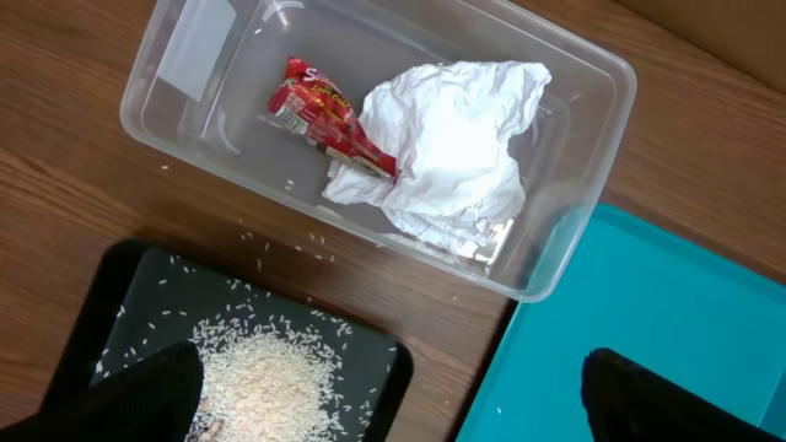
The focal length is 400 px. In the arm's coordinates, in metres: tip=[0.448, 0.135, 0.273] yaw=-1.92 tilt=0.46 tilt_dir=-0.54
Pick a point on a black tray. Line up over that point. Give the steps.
Black tray: pixel (194, 292)
Spot straight below the gripper: (366, 256)
Error right in the picture ≈ -0.154 m
Error up in the picture ≈ -0.033 m
Picture right, in the arm's axes = (cos(yaw), sin(yaw)) = (cos(-1.92), sin(-1.92)) = (-0.342, -0.940)
Picture up, in the arm's axes = (-sin(yaw), cos(yaw)) = (0.940, -0.342)
Move = error right × picture right + error up × picture up = -0.154 × (-0.342, -0.940) + (-0.033) × (0.940, -0.342) = (0.022, 0.156) m
New position = tip + move = (0.448, 0.135) + (0.022, 0.156) = (0.470, 0.291) m
Distance to move = √(0.022² + 0.156²) = 0.158 m
Already lined up (within 0.02 m)? 0.158 ≥ 0.02, so no
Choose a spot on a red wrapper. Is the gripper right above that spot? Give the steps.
Red wrapper: pixel (310, 104)
Spot straight below the gripper: (366, 256)
Error right in the picture ≈ -0.050 m
Error up in the picture ≈ 0.133 m
Picture right, in the arm's axes = (cos(yaw), sin(yaw)) = (cos(-1.92), sin(-1.92)) = (-0.342, -0.940)
Picture up, in the arm's axes = (-sin(yaw), cos(yaw)) = (0.940, -0.342)
Move = error right × picture right + error up × picture up = -0.050 × (-0.342, -0.940) + 0.133 × (0.940, -0.342) = (0.142, 0.002) m
New position = tip + move = (0.448, 0.135) + (0.142, 0.002) = (0.590, 0.137) m
Distance to move = √(0.142² + 0.002²) = 0.142 m
Lined up (within 0.02 m)? 0.142 ≥ 0.02, so no
